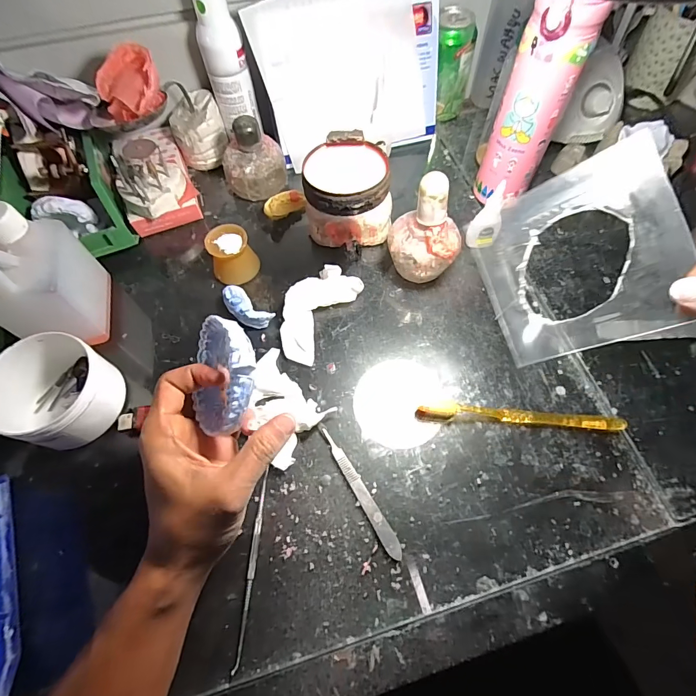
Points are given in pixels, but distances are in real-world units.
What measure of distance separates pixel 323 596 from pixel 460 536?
12.0cm

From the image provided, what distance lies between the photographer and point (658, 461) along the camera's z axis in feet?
1.14

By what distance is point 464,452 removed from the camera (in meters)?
0.35

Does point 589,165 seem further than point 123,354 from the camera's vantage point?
No

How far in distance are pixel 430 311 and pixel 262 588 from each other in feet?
0.99

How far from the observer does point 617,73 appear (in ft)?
1.62

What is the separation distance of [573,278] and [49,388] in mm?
561

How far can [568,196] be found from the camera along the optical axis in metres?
0.28

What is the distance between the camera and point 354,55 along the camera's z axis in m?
0.45

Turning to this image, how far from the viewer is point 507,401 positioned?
372mm

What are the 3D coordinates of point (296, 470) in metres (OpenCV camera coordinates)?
(-0.046, 0.110, 0.348)

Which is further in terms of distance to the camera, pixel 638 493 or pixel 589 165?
pixel 638 493

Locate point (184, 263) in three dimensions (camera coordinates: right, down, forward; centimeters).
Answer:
(-22.2, -11.4, 52.9)

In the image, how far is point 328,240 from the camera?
453 millimetres

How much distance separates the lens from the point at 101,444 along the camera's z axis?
36.2 cm

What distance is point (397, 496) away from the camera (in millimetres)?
339

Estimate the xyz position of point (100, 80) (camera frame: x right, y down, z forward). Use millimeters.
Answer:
(-252, -273, 397)

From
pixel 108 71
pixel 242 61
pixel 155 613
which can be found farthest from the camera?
pixel 242 61

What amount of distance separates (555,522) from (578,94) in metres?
0.51

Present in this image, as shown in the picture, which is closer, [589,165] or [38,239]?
[589,165]

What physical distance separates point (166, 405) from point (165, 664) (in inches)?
6.24

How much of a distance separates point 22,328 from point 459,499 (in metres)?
0.42

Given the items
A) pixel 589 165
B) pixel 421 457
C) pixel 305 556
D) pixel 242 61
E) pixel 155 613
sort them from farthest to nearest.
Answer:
pixel 242 61
pixel 421 457
pixel 305 556
pixel 589 165
pixel 155 613
